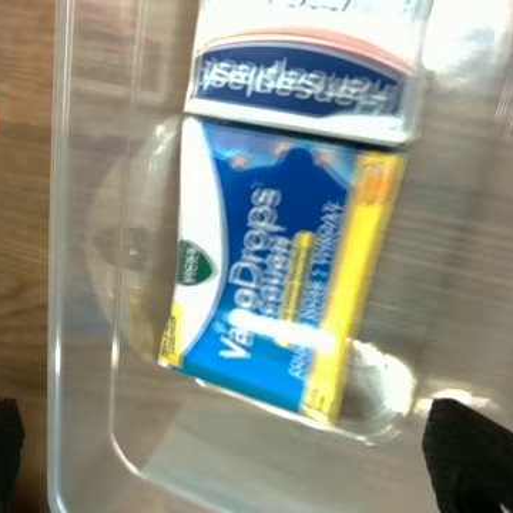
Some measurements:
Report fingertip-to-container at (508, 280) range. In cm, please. 15.2cm
